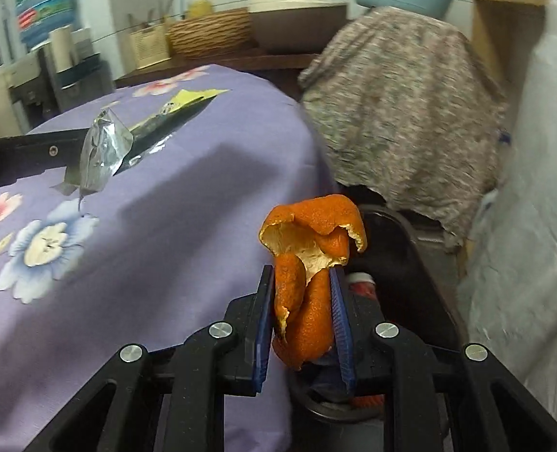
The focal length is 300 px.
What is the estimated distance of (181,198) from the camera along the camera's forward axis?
245 mm

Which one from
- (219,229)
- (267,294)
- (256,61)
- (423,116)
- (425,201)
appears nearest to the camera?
(267,294)

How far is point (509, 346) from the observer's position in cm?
36.4

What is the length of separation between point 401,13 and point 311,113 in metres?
0.358

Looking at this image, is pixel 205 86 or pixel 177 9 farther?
pixel 177 9

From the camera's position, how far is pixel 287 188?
0.782 ft

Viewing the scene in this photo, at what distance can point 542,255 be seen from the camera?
0.313 metres

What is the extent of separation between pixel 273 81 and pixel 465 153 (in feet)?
1.841

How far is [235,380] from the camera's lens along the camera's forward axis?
0.067 meters

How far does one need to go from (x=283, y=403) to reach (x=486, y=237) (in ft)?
1.932

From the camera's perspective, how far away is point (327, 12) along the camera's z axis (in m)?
0.571

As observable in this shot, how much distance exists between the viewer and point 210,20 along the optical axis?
692 mm

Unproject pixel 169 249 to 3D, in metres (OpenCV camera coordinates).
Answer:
(-0.077, 0.018, 0.202)

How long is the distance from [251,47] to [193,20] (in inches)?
8.13

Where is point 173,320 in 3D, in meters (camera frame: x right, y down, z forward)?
(-0.061, 0.056, 0.160)

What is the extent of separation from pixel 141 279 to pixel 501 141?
901mm

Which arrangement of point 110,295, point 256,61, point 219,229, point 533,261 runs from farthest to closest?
point 256,61 → point 533,261 → point 219,229 → point 110,295

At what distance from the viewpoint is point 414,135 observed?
0.661m

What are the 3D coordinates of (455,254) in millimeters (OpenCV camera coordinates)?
(622, 113, 921)

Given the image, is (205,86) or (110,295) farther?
(205,86)

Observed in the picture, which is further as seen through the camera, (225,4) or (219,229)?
(225,4)

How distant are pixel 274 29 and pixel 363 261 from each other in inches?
22.74

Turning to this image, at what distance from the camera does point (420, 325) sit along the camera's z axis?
366mm
